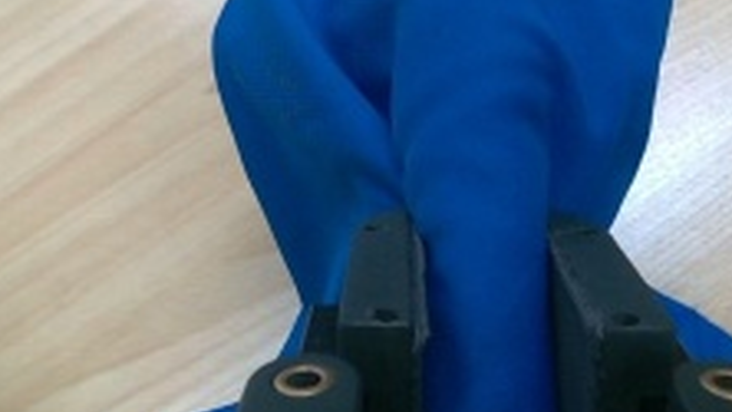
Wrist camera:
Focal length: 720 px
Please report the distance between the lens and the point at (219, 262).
21.2 cm
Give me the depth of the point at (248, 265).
21.0 cm
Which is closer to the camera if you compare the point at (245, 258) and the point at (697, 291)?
the point at (697, 291)
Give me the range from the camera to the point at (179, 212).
22.1 cm
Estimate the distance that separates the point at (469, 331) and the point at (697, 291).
11.9 cm
